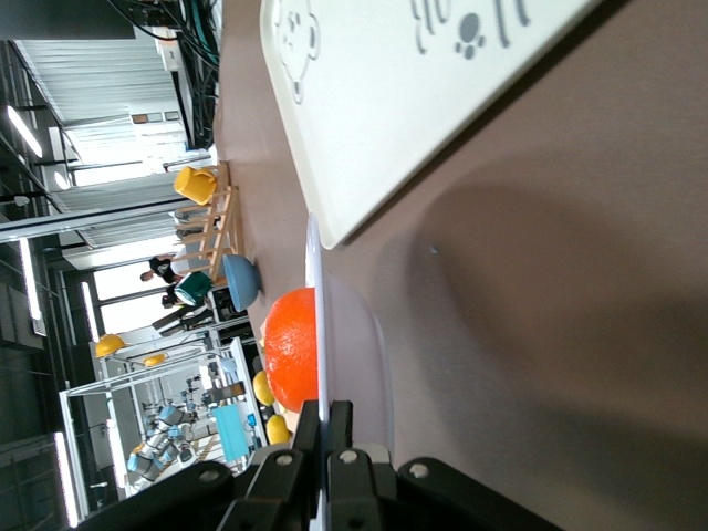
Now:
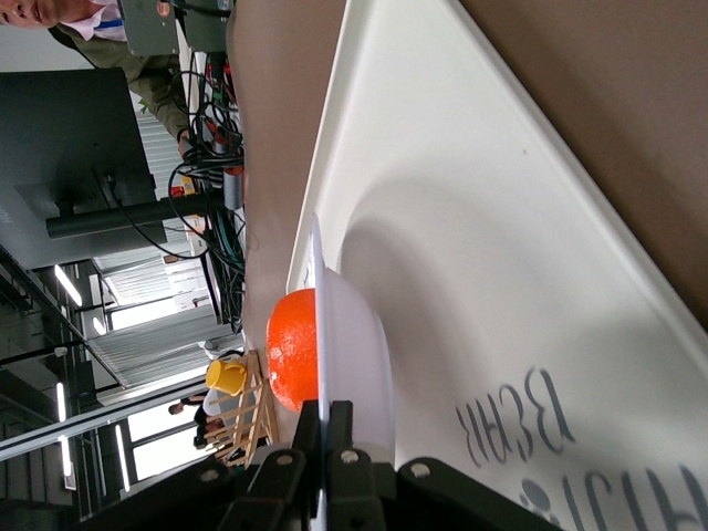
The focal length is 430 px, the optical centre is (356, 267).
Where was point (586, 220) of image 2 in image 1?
out of view
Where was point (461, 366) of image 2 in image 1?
out of view
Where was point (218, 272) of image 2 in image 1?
[190, 77]
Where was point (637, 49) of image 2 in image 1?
out of view
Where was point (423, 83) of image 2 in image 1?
out of view
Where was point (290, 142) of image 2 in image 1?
out of view
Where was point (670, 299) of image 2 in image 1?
out of view
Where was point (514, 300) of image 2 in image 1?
out of view
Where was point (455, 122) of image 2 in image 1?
out of view
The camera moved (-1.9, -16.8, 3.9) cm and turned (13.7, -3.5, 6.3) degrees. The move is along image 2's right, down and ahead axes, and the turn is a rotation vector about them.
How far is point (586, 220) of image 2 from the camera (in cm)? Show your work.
In image 1: out of view, so can't triangulate
Estimated depth ~ 12.2 cm
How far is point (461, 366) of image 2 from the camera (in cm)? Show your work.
In image 1: out of view, so can't triangulate
Estimated depth ~ 20.5 cm
